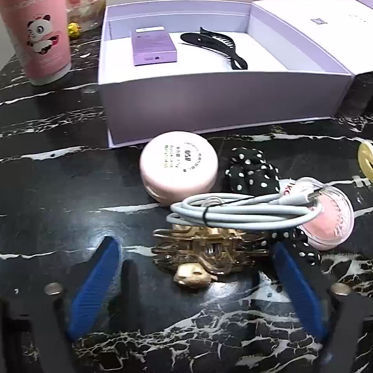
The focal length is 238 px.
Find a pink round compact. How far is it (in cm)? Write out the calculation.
Pixel: (179, 168)
Opposite edges: (141, 178), (216, 152)
Apparent size = sqrt((216 - 141)**2 + (178 - 152)**2) = 79 px
Real size ~ 4.9 cm
Depth = focal length * real size / apparent size = 238 * 4.9 / 79 = 14.8 cm
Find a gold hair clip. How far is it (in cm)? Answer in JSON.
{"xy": [200, 257], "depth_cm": 10.7}
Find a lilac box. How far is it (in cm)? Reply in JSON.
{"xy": [219, 101], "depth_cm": 16.6}
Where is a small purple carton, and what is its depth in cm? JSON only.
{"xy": [153, 47], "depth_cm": 24.0}
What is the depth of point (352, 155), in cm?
19.3
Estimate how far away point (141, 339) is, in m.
0.102
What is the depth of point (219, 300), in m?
0.118
